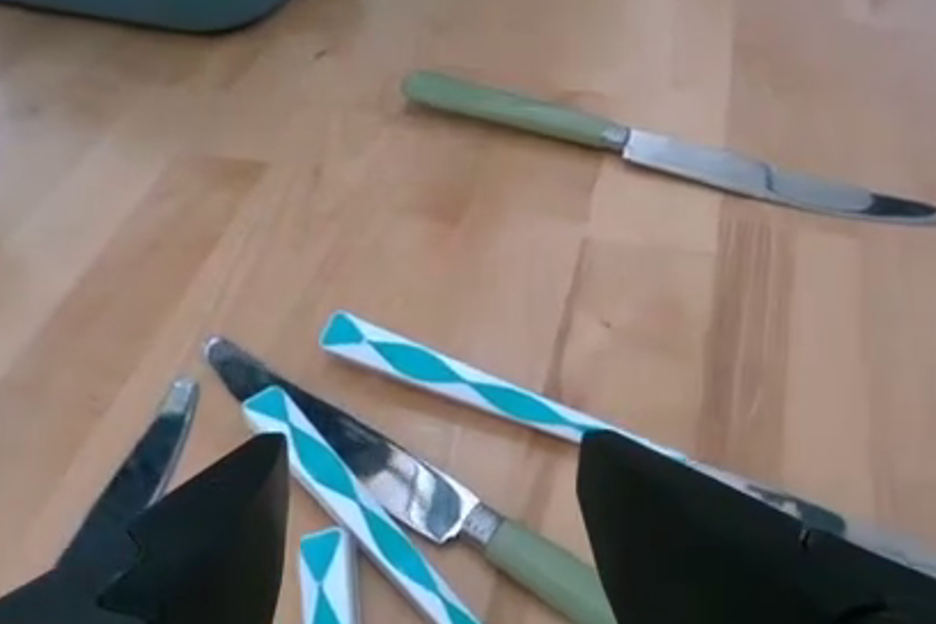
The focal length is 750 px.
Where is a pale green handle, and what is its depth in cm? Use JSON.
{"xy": [434, 88], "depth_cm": 35.3}
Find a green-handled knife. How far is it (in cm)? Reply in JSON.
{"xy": [700, 164], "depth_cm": 31.1}
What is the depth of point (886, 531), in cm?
20.6
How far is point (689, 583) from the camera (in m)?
0.076
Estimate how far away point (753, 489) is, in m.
0.217
